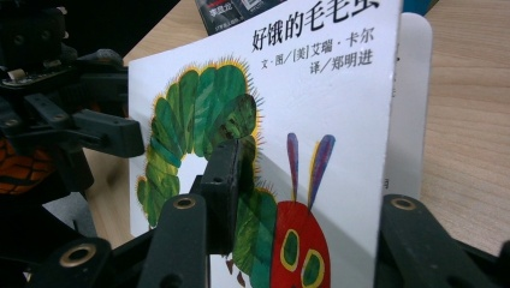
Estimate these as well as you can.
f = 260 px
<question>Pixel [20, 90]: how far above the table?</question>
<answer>0.118 meters.</answer>
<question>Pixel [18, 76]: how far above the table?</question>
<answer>0.122 meters.</answer>
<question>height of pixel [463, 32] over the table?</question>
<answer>0.000 meters.</answer>
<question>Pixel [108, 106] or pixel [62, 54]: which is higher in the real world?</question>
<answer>Pixel [62, 54].</answer>
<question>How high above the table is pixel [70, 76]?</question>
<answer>0.100 meters.</answer>
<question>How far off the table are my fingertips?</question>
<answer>0.059 meters.</answer>
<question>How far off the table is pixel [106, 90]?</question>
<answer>0.076 meters.</answer>
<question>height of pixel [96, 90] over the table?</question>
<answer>0.080 meters.</answer>
